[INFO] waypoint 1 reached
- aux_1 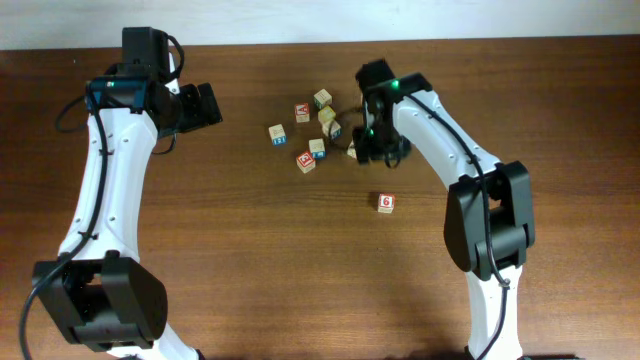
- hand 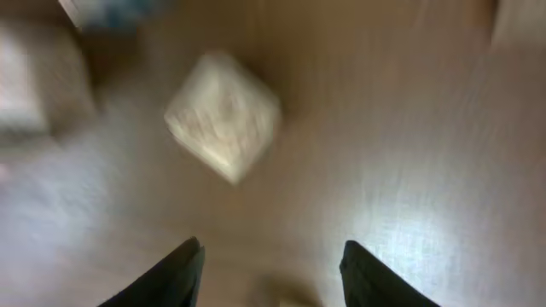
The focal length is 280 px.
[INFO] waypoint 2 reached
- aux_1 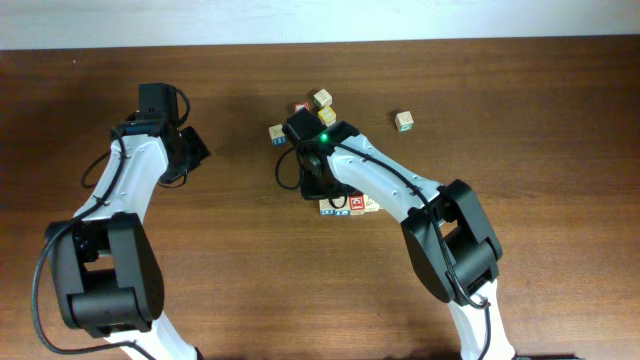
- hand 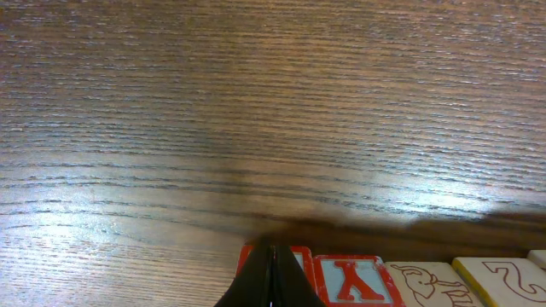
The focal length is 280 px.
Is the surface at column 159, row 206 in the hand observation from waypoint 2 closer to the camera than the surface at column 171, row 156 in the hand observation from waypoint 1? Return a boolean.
True
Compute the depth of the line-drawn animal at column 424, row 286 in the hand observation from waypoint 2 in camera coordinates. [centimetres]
11 cm.
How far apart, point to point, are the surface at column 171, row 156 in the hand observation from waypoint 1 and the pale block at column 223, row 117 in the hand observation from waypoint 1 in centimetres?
5 cm.
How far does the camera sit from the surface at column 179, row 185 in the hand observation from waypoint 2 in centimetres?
11 cm.
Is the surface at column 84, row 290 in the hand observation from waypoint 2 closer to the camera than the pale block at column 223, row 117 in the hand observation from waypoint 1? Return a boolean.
False
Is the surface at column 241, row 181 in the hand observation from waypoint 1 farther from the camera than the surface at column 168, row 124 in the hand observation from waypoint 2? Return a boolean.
True
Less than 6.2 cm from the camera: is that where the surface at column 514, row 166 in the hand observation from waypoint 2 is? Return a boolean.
False
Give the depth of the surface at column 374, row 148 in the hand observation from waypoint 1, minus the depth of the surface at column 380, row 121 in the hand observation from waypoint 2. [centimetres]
3 cm.
